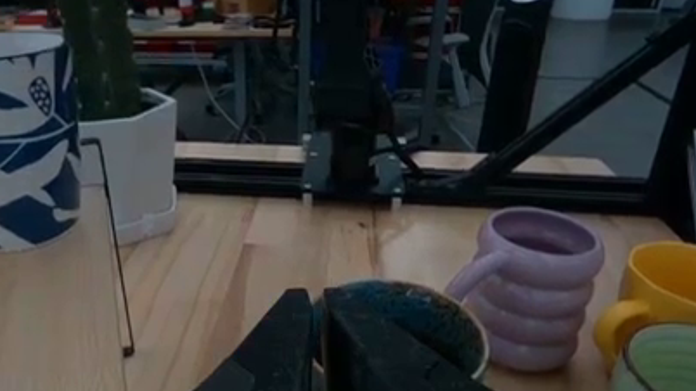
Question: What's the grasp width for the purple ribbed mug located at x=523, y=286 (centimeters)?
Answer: around 9.1 centimeters

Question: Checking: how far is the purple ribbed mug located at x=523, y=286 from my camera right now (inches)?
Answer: around 15.3 inches

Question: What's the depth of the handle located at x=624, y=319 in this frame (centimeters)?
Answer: around 36.2 centimeters

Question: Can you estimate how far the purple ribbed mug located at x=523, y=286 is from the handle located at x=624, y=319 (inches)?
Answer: around 2.5 inches

